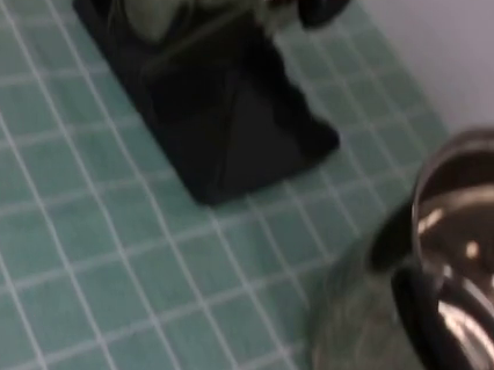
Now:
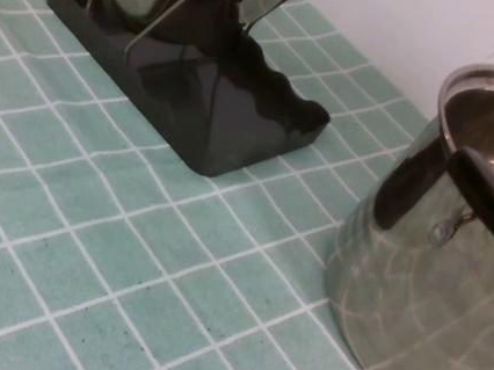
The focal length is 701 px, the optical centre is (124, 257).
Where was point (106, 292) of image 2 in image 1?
[95, 336]
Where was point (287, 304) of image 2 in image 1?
[265, 348]
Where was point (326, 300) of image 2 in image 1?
[303, 344]
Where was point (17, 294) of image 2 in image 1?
[16, 339]
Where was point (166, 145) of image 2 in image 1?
[172, 171]
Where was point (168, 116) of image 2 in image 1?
[179, 146]
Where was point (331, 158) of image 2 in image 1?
[337, 181]
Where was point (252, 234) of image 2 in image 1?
[243, 273]
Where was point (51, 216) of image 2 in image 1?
[53, 255]
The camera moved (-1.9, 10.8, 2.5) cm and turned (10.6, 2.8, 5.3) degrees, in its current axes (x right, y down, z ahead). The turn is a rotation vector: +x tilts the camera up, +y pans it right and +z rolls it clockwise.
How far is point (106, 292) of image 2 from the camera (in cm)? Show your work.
Match in image 1: (95, 336)
Lens distortion: small
Without the rotation = (95, 336) rotated by (-10.6, -2.8, -5.3) degrees = (73, 476)
Disparity in y = 476 - 292 = 184 px
Pixels from centre = 476 - 257 = 219 px
Depth = (focal length · move down - pixels from centre · move ahead) / disparity = (701 · 10.8 - 219 · 2.5) / 184 = (7570.8 - 547.5) / 184 = 7023.3 / 184 = 38.2 cm
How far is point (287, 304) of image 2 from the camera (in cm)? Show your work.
Match in image 1: (265, 348)
Lens distortion: small
Without the rotation = (265, 348) rotated by (-10.6, -2.8, -5.3) degrees = (249, 471)
Disparity in y = 471 - 304 = 167 px
Pixels from centre = 471 - 257 = 214 px
Depth = (focal length · move down - pixels from centre · move ahead) / disparity = (701 · 10.8 - 214 · 2.5) / 167 = (7570.8 - 535) / 167 = 7035.8 / 167 = 42.1 cm
